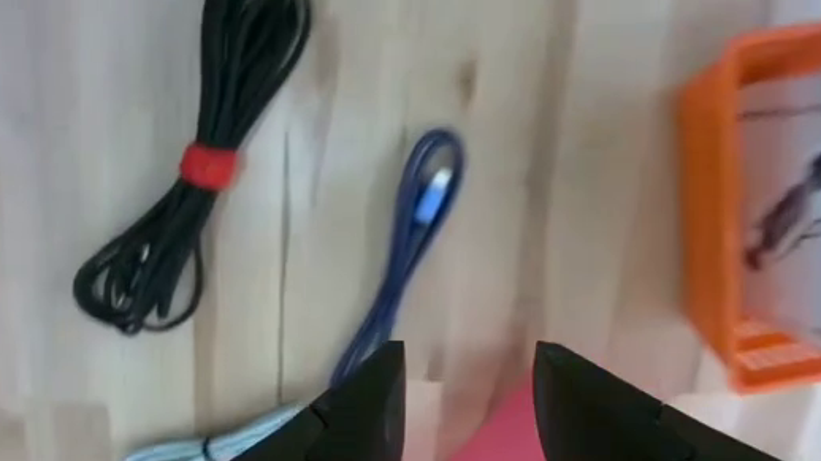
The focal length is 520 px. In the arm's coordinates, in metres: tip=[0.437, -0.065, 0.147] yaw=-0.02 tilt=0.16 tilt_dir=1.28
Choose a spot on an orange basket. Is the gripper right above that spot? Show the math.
Orange basket: at (793, 51)
Where the gripper would land: (439, 253)
Offset right in the picture ≈ 0.136 m
Offset up in the picture ≈ 0.088 m
Picture right, in the arm's axes = (cos(yaw), sin(yaw)) = (cos(-0.02), sin(-0.02)) = (1.000, -0.020)
Picture up, in the arm's axes = (-sin(yaw), cos(yaw)) = (0.020, 1.000)
Move = offset right · picture right + offset up · picture up = 0.136 · (1.000, -0.020) + 0.088 · (0.020, 1.000) = (0.138, 0.085) m
Goal = tip + move = (0.437, -0.065) + (0.138, 0.085) = (0.575, 0.020) m
Distance to move = √(0.138² + 0.085²) = 0.162 m
Lined up (within 0.02 m)? 0.162 ≥ 0.02, so no
